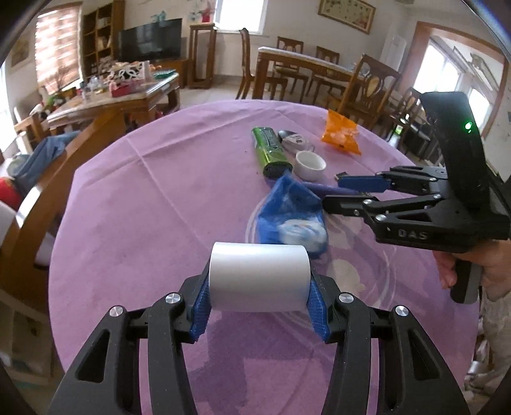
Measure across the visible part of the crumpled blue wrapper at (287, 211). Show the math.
True size ≈ 5.2 cm
Edges: (263, 204), (324, 222)
Size in the image = √((324 - 263)² + (222 - 204)²) = 64 px
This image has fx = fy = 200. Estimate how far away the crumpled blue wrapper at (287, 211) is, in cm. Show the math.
Depth = focal length · true size / size in the image = 200 · 5.2 / 64 = 16.2 cm
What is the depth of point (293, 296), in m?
0.10
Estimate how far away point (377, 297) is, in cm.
13.6
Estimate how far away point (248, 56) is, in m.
1.54
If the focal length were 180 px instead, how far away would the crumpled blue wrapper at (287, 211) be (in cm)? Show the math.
Depth = focal length · true size / size in the image = 180 · 5.2 / 64 = 14.6 cm
